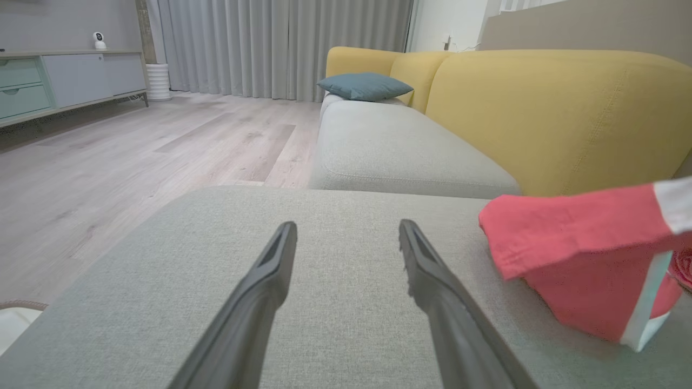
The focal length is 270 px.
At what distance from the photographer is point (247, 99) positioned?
336.0cm

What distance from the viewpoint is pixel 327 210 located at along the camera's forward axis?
399mm

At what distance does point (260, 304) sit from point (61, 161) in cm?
192.5

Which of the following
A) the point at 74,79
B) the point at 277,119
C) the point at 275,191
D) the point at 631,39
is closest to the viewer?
the point at 275,191

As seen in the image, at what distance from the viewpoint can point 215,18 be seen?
120.82 inches

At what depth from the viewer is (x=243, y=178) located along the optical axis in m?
1.325

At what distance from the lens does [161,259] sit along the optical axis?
293 millimetres

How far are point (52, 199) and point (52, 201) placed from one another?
0.020 m

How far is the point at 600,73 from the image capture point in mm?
557

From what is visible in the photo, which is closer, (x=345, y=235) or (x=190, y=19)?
(x=345, y=235)

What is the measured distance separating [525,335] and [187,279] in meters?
0.328

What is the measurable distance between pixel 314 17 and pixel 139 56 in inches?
76.09

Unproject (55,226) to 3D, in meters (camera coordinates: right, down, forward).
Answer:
(-1.010, 0.070, 0.866)

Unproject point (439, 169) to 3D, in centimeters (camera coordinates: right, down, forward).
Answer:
(24.0, -9.5, 67.8)

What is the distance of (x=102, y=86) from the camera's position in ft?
6.323

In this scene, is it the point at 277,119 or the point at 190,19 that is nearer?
the point at 277,119

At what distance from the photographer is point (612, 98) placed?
53.5cm

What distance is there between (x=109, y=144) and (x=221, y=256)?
1869 mm

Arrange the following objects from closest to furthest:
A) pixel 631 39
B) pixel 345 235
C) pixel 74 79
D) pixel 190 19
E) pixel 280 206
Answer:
pixel 345 235 < pixel 280 206 < pixel 631 39 < pixel 74 79 < pixel 190 19

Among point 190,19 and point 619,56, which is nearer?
point 619,56

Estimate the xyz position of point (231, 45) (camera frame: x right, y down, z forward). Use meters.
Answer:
(-1.428, -1.996, 3.217)

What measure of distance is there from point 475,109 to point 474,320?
1148 mm

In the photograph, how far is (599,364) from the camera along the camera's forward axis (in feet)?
0.696
